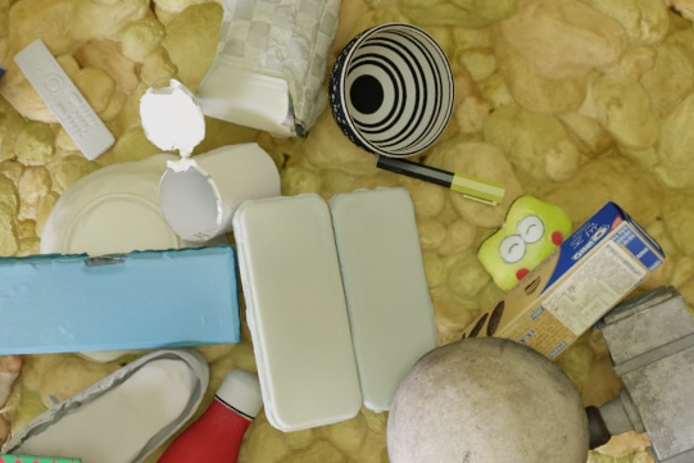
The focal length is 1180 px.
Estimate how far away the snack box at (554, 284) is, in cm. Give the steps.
Edges: (463, 338), (614, 204)
Real size ≈ 17.9 cm
Size in the image = √((614 - 463)² + (338 - 204)²) = 202 px
Distance = focal length × real size / size in the image = 1180 × 17.9 / 202 = 104.6 cm
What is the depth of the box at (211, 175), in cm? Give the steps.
Edges: (140, 98), (231, 225)
Real size ≈ 14.2 cm
Size in the image = √((231 - 140)² + (225 - 98)²) = 156 px
Distance = focal length × real size / size in the image = 1180 × 14.2 / 156 = 107.4 cm
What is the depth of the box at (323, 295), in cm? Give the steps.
Edges: (301, 194), (346, 421)
Real size ≈ 20.8 cm
Size in the image = √((346 - 301)² + (421 - 194)²) = 231 px
Distance = focal length × real size / size in the image = 1180 × 20.8 / 231 = 106.3 cm
